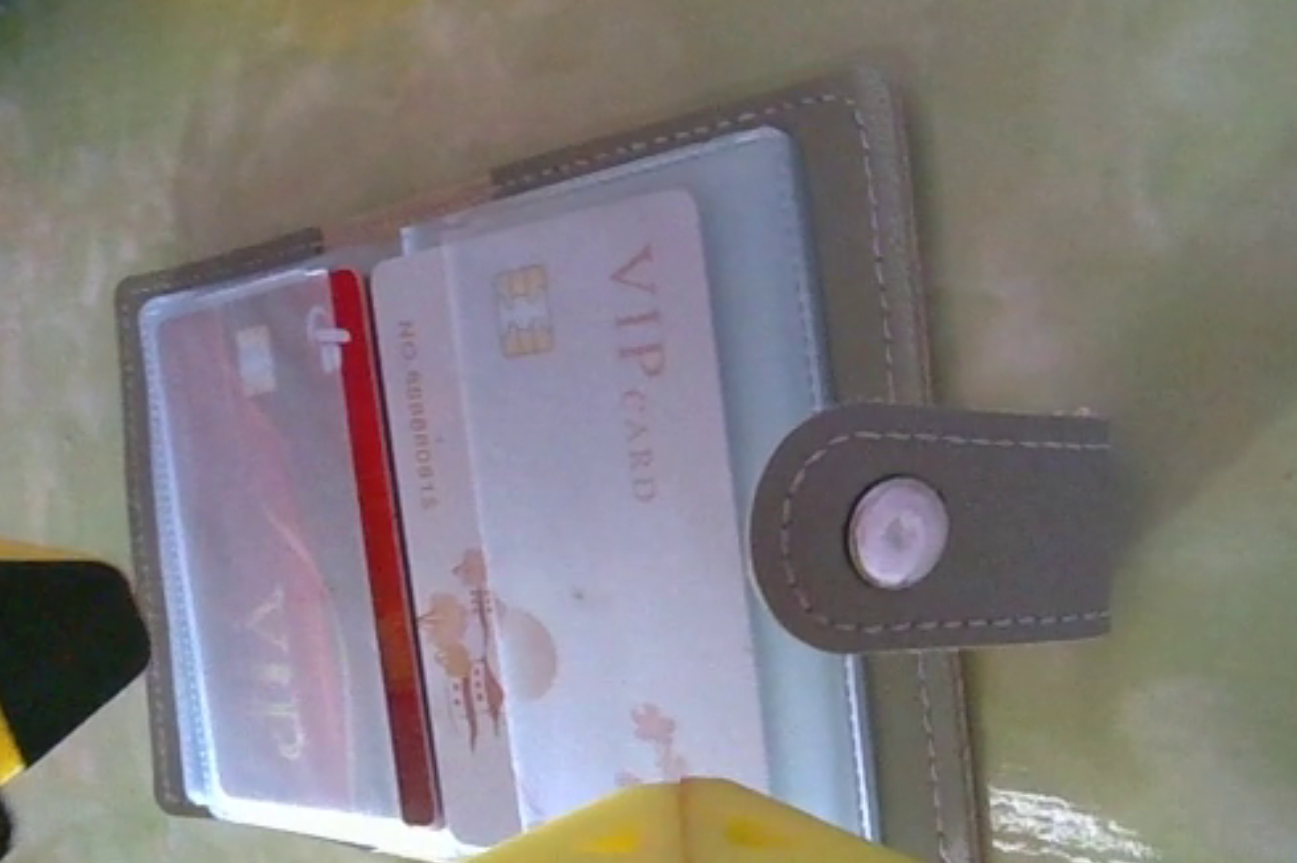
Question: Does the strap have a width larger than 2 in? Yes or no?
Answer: no

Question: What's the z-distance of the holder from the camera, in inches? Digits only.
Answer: 4.6

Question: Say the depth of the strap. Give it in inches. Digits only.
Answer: 3.7

